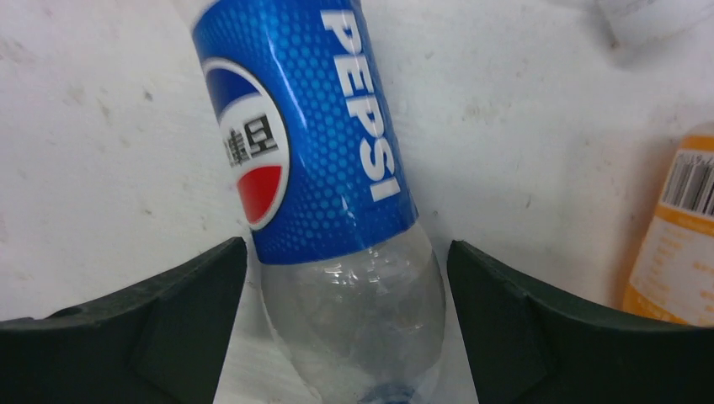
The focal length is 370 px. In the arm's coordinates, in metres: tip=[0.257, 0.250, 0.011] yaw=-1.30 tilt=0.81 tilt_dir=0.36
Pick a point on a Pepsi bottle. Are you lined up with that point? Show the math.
Pepsi bottle: pixel (304, 135)
Where the gripper would land if it went straight down: (346, 246)
Error right in the image ≈ -0.007 m
Error up in the image ≈ 0.039 m
Image right, in the arm's axes = (cos(yaw), sin(yaw)) = (cos(-1.30), sin(-1.30)) = (0.267, -0.964)
Image up, in the arm's axes = (-sin(yaw), cos(yaw)) = (0.964, 0.267)
Move = error right * image right + error up * image up = -0.007 * (0.267, -0.964) + 0.039 * (0.964, 0.267) = (0.036, 0.017) m
Goal = tip + move = (0.257, 0.250) + (0.036, 0.017) = (0.293, 0.267) m
Distance to move = sqrt(0.036^2 + 0.017^2) = 0.040 m
Lined up (within 0.02 m)? 0.040 >= 0.02, so no
